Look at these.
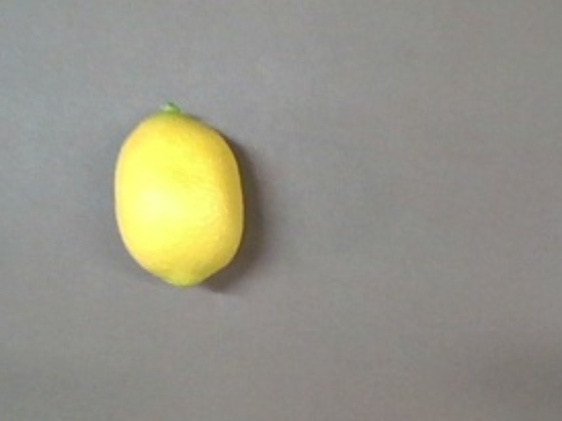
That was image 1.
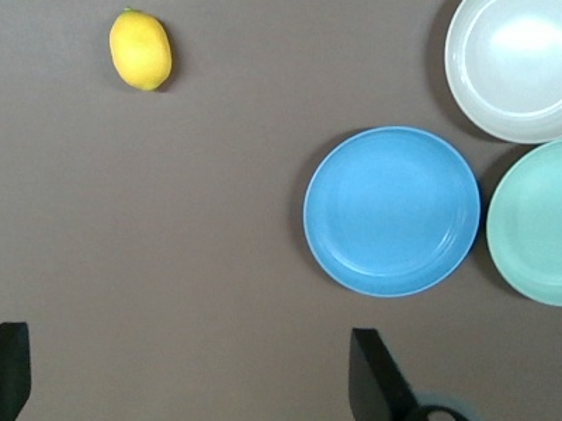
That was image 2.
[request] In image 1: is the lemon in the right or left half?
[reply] left
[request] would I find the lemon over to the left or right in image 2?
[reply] left
